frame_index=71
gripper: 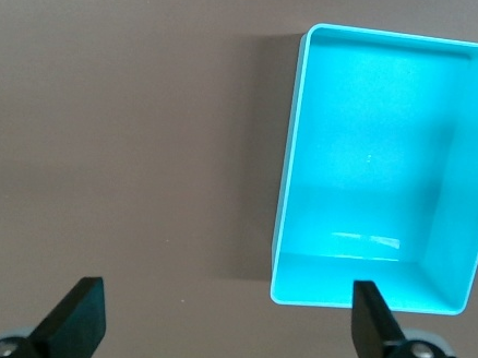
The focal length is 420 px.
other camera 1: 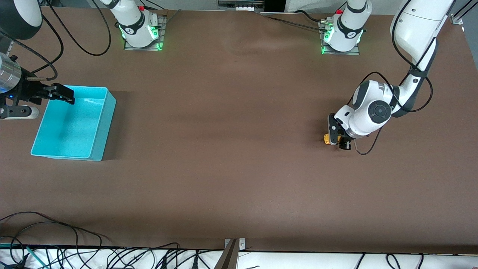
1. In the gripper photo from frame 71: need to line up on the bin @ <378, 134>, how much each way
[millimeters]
Right: 167 mm, then up: 17 mm
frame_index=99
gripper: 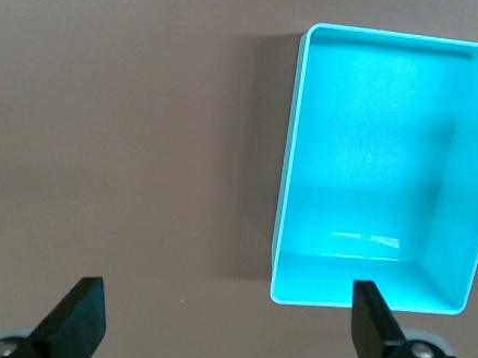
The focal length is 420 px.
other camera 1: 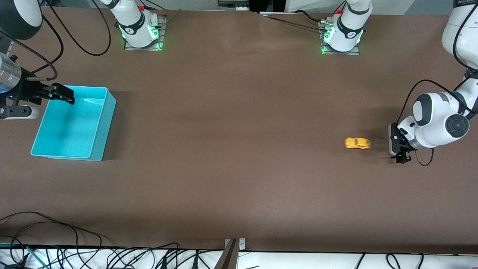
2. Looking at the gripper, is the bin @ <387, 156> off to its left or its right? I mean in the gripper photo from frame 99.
Right
